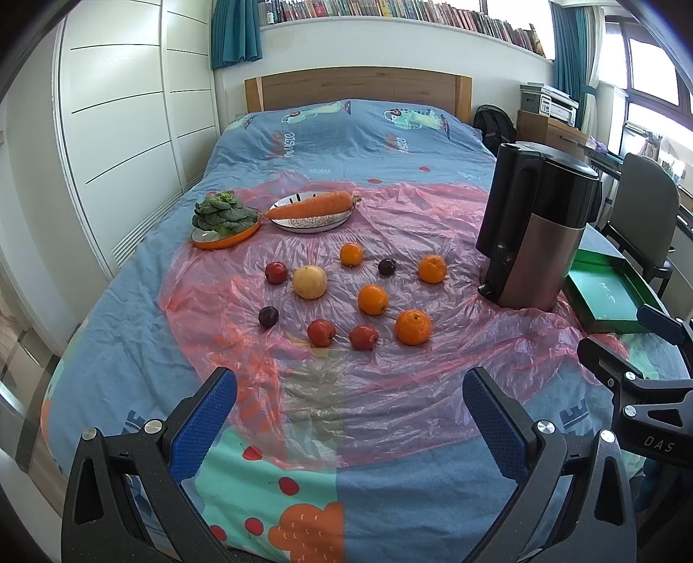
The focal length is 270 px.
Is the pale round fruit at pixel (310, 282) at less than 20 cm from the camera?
no

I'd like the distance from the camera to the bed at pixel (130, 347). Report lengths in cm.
around 31.3 cm

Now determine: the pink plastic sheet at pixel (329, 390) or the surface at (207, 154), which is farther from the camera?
the surface at (207, 154)

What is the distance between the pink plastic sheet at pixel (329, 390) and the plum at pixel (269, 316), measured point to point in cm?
around 12.8 cm

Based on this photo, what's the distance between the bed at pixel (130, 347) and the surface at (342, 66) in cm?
around 186.3 cm

